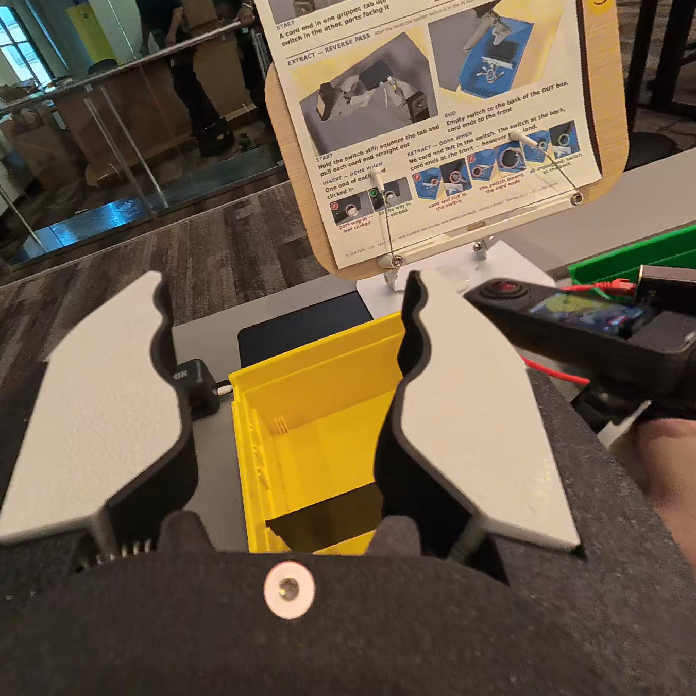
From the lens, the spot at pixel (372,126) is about 0.38 m away.
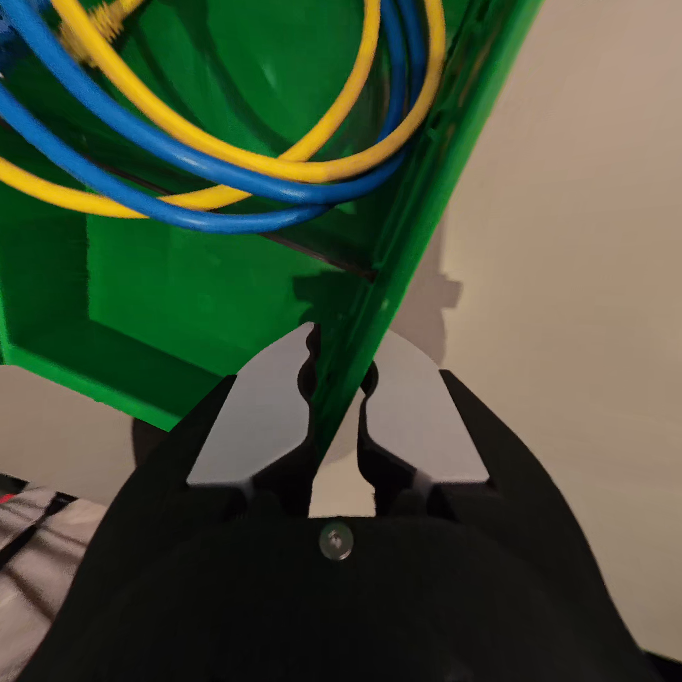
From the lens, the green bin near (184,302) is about 0.20 m away.
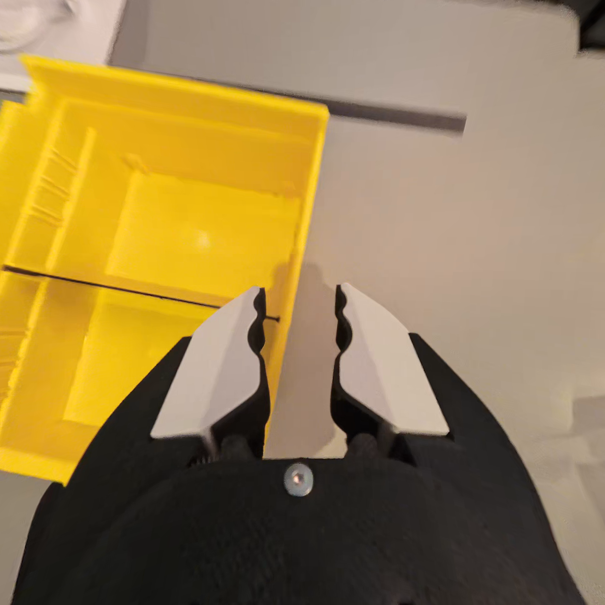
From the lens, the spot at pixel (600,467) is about 0.27 m away.
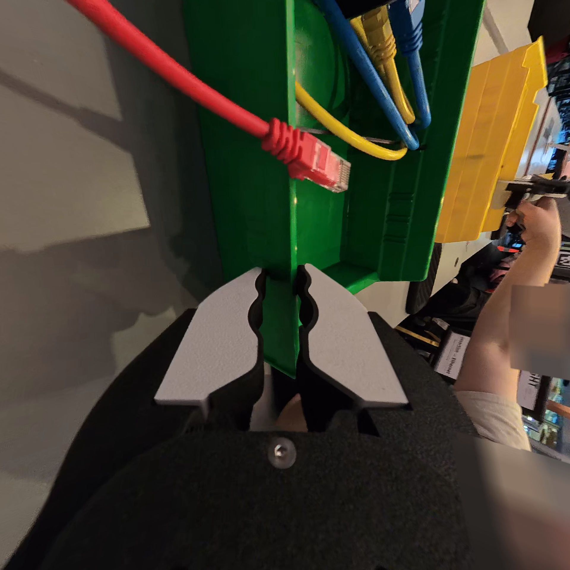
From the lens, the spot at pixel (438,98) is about 0.20 m away.
